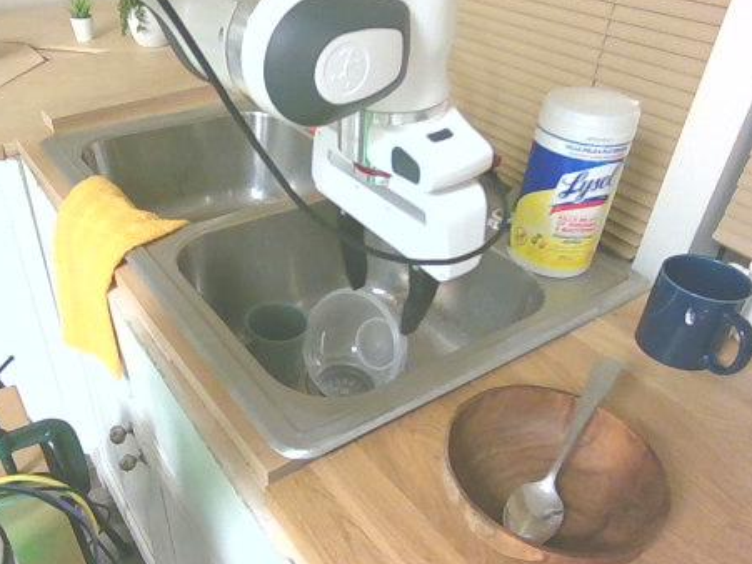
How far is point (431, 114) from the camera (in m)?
0.49
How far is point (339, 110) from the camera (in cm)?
42.9
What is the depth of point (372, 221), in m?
0.58
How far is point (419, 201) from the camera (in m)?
0.51
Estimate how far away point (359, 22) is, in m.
0.40
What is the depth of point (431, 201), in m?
0.48
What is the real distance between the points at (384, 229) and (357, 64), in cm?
17.9
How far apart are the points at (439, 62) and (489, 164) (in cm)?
8.3
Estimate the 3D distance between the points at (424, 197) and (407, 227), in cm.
5.0
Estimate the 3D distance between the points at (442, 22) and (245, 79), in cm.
14.4
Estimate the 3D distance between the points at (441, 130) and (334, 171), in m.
0.14
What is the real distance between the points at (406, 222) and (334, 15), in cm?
19.1
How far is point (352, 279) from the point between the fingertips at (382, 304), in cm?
4.2
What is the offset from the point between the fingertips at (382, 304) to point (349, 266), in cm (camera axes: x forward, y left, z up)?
1.1, 3.2, 3.9
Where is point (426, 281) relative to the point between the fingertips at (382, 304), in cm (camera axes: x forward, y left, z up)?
-8.1, -2.5, 2.1
